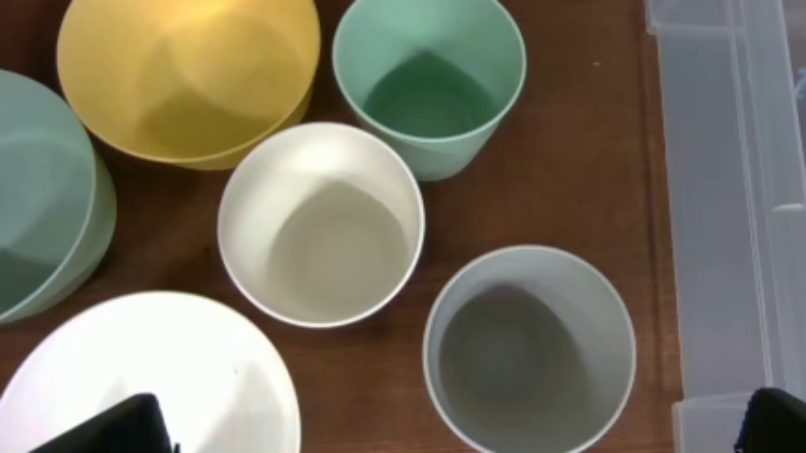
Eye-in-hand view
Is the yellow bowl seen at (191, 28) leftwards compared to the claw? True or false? true
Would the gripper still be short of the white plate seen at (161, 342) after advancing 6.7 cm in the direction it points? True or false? true
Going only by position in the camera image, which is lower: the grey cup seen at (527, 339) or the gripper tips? The gripper tips are lower in the camera image.
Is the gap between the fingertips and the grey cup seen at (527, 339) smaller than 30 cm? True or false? true
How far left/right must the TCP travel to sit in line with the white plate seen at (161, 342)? Looks like 5.3 in to the left.
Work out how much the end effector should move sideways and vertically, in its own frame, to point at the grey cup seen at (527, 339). In the end effector's frame, pointing the fingers straight at the grey cup seen at (527, 339) calls for a shift of 1.3 in to the right and 4.4 in down.
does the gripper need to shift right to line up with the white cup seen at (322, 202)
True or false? false
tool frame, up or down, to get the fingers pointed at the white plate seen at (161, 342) It's down in the gripper's frame.
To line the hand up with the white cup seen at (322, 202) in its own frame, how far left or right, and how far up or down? Move the gripper 2.7 in to the left and 2.0 in down.
